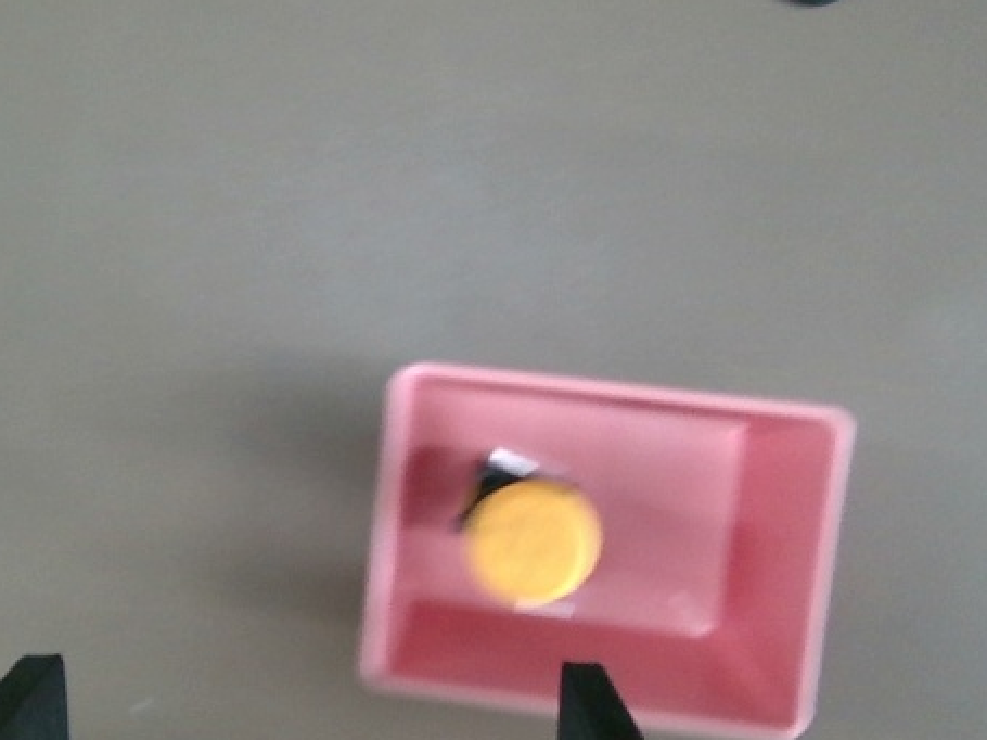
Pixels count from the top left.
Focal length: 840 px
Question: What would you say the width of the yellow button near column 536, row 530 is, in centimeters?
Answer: 4 centimeters.

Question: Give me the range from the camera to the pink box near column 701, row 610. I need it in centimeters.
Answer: 34 centimeters.

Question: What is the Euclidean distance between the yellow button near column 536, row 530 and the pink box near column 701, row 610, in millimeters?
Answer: 126 millimeters.

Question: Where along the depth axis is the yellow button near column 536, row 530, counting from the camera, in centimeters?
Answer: 26 centimeters.

